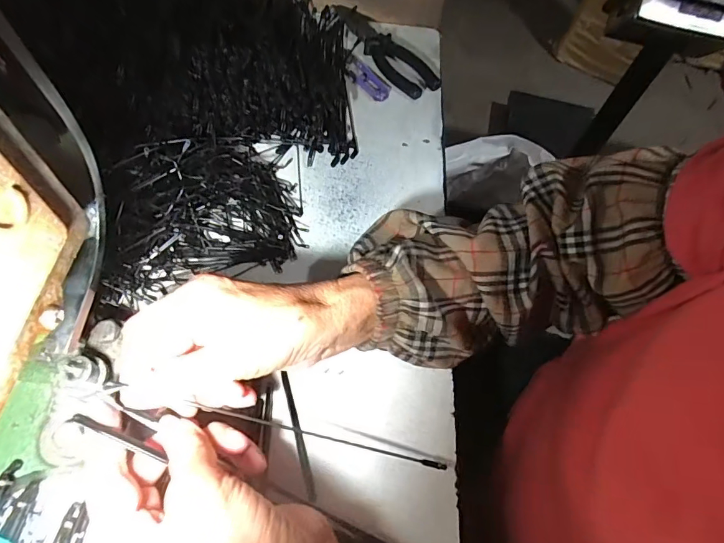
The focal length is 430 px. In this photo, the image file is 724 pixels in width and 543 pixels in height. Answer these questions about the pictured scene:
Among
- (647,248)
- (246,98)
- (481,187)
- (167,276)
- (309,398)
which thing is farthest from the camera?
(481,187)

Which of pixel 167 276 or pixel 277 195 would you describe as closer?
pixel 167 276

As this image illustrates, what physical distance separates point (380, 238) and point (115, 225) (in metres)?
0.201

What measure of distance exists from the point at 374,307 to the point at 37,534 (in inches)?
9.08

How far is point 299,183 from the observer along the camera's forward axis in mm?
394

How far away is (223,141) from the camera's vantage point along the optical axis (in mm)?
369

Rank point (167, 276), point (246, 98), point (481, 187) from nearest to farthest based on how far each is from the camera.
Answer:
point (167, 276) < point (246, 98) < point (481, 187)

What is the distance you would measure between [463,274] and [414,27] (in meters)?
0.402

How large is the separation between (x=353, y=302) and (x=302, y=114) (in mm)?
217

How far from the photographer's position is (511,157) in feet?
2.738

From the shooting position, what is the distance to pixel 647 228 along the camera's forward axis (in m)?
0.249

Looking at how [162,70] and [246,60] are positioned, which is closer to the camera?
[162,70]

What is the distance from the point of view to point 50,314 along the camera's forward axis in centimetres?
16.8

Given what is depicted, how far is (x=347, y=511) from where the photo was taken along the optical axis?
0.897ft

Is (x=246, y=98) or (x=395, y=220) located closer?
(x=395, y=220)

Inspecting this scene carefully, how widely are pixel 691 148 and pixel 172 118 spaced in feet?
7.678

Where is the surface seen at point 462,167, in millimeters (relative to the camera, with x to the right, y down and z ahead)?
(191, -200, 793)

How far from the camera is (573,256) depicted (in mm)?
271

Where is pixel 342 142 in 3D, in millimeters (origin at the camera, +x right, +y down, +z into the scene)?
(-19, -129, 415)

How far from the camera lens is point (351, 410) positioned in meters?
0.302

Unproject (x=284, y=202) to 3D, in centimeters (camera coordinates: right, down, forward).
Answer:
(-6.9, -6.4, 37.9)

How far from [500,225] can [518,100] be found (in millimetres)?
1457

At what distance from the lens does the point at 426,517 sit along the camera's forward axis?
27.4cm
